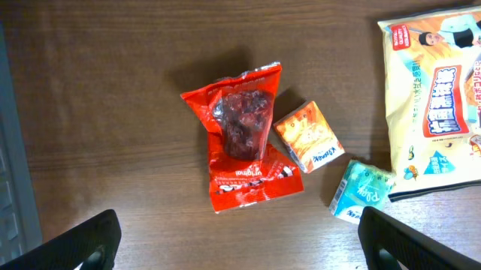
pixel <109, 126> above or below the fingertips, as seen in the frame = Above
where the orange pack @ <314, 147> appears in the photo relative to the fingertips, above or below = Above
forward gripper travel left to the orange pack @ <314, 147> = 0.184 m
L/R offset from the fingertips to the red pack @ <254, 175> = Right 0.015 m
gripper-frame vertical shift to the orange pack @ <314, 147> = Down 0.068 m
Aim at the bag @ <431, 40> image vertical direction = Up
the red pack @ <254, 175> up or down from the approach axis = Down
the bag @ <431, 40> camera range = 0.271 m
